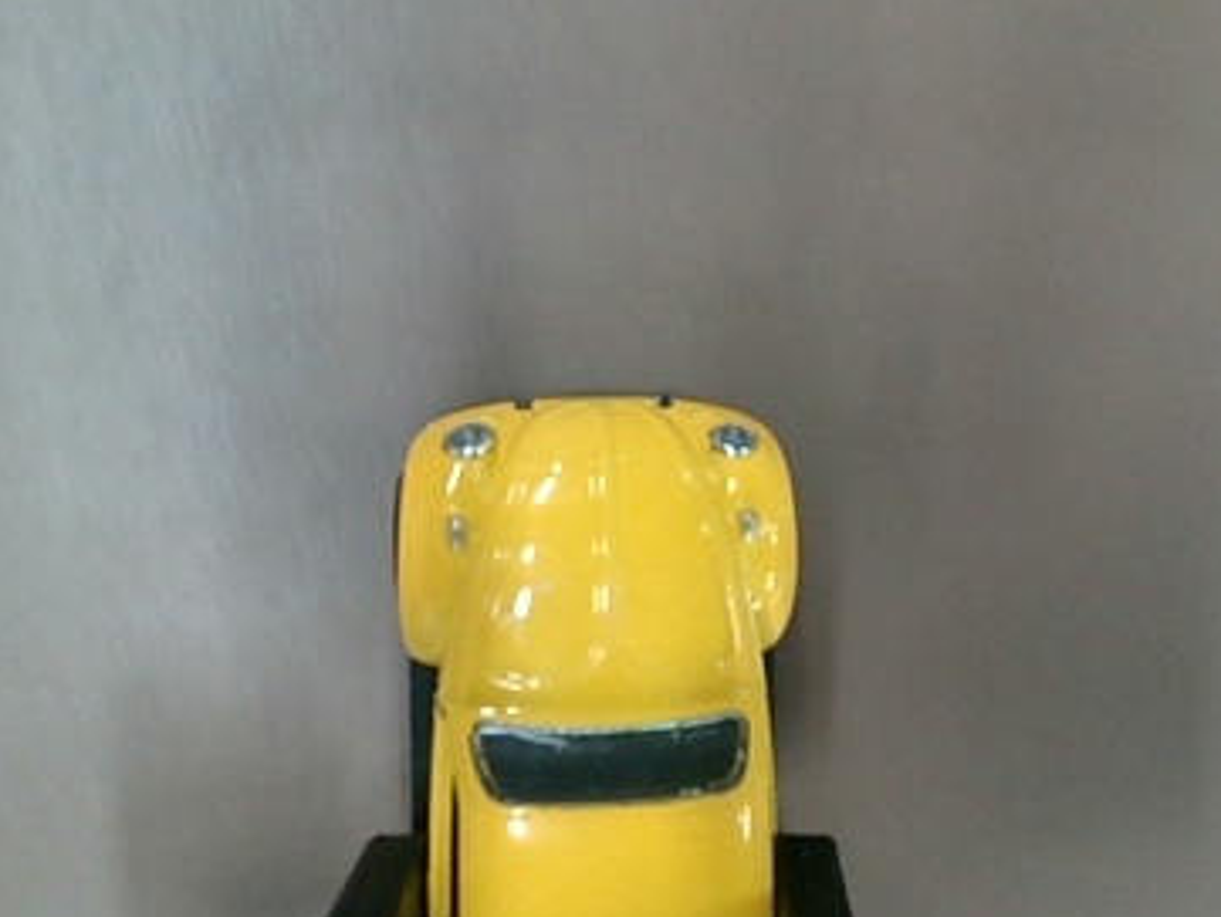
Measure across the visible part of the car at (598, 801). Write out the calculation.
Real size ~ 3.9 cm
Endpoints: (417, 801), (776, 801)
Apparent size = 776 - 417 = 359 px
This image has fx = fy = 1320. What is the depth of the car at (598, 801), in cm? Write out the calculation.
Depth = focal length * real size / apparent size = 1320 * 3.9 / 359 = 14.3 cm
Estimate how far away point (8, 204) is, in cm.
15.8
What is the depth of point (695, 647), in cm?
13.9
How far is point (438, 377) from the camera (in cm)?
16.7
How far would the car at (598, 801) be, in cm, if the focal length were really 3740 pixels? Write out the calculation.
Depth = focal length * real size / apparent size = 3740 * 3.9 / 359 = 40.6 cm
